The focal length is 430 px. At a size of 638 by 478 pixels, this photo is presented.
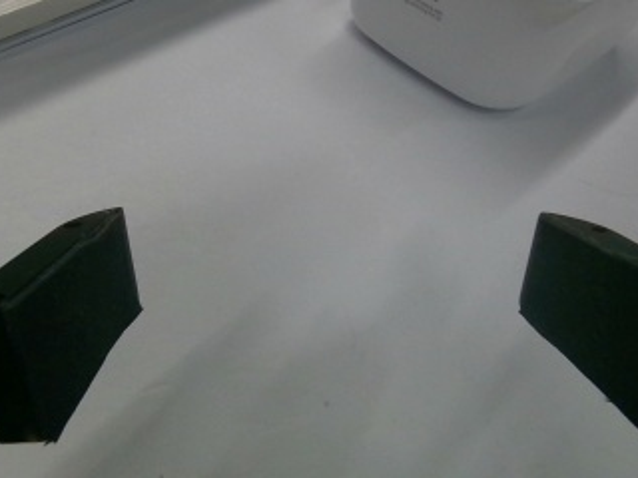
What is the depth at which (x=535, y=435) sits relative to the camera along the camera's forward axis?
0.393 feet

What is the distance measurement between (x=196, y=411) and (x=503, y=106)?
0.561 ft

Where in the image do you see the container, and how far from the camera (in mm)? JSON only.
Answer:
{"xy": [483, 44], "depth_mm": 171}

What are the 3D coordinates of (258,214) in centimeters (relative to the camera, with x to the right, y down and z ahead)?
(-2.2, -0.9, 15.4)

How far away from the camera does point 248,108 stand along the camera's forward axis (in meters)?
0.184

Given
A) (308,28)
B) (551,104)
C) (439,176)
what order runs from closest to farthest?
(439,176) → (551,104) → (308,28)

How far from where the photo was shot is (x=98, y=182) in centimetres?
15.7

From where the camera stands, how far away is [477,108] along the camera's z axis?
0.635 ft

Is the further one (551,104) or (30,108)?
(551,104)

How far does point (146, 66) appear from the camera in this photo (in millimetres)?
195

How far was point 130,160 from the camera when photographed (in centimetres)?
16.4

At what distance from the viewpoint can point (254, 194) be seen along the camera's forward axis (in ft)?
0.520

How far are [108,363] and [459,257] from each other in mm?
116

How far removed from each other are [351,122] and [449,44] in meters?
0.051

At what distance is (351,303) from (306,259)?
0.021 m

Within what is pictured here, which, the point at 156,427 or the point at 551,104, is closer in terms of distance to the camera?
the point at 156,427

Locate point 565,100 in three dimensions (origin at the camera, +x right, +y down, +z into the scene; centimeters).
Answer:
(11.2, -6.3, 20.1)

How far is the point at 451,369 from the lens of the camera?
12.8 cm
